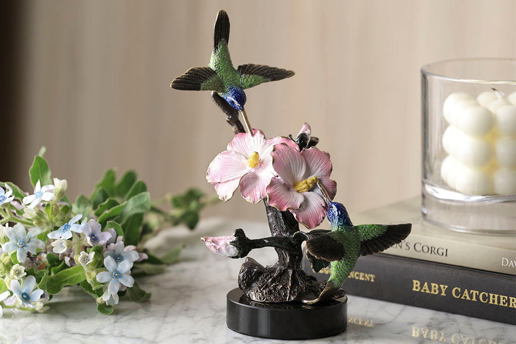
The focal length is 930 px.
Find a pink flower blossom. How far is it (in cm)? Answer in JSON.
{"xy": [245, 166], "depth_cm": 59.8}
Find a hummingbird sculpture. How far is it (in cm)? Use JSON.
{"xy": [228, 72], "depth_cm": 62.0}
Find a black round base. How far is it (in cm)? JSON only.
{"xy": [284, 318], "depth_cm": 60.6}
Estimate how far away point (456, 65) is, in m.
0.80
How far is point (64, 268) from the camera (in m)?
0.68
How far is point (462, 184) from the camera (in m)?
0.72
